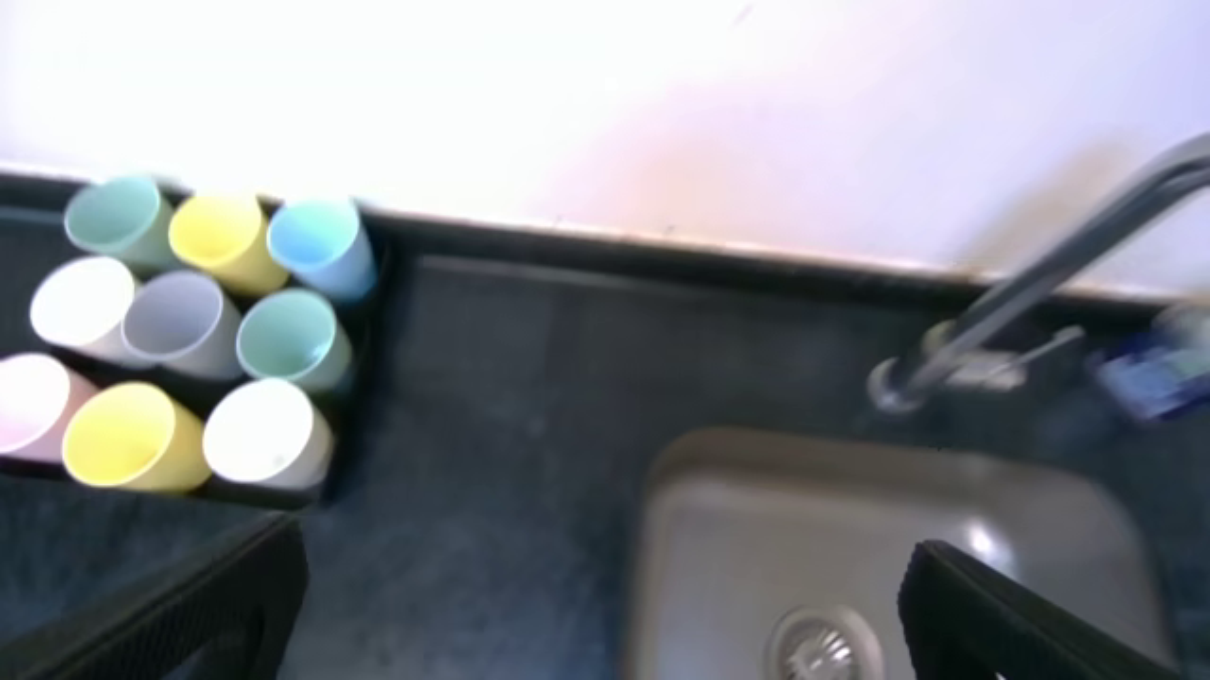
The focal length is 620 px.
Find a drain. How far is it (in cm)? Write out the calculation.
Position in the image: (821, 643)
Opposite edges: (770, 644), (876, 644)
Span in the image = 876 - 770 = 106 px
Actual span ~ 8.4 cm
Distance = focal length * actual span / span in the image = 620 * 8.4 / 106 = 49.1 cm
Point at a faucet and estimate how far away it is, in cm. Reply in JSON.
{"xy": [910, 376], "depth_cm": 50.9}
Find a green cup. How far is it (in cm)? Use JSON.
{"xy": [120, 210], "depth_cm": 53.9}
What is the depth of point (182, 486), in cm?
49.3
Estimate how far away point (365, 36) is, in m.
0.397
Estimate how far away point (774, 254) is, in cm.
56.1
